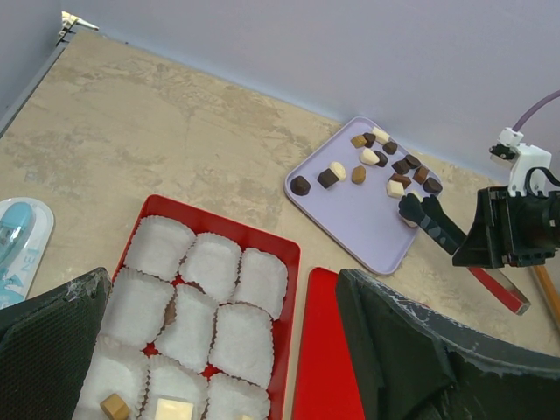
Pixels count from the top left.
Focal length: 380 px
(1) What horizontal direction, left or right, takes the red box at pixel 202,220 to the red lid in this picture?
Solution: right
(2) Considering only the image's vertical axis, to reach the red lid, which way does the red box at pixel 202,220 need to move?
Solution: down
